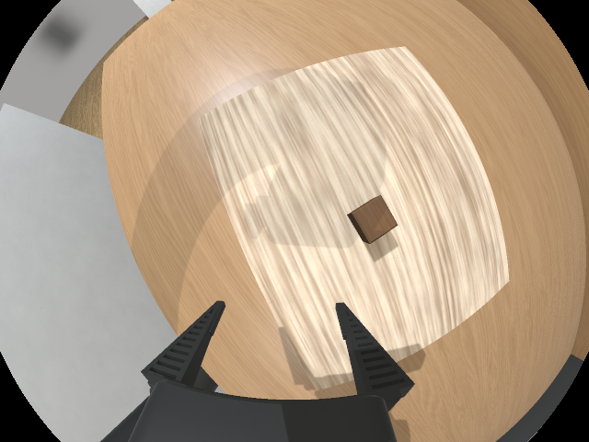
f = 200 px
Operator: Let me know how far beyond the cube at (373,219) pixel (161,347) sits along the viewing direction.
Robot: 0.20 meters more distance.
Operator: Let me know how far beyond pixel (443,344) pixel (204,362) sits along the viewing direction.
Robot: 0.03 meters more distance.
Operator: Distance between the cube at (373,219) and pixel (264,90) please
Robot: Looks like 0.17 meters.
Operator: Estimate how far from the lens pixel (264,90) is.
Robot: Its depth is about 0.18 meters.
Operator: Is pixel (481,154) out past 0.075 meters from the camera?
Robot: Yes
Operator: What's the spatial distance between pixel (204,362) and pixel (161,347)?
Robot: It's about 0.30 meters.
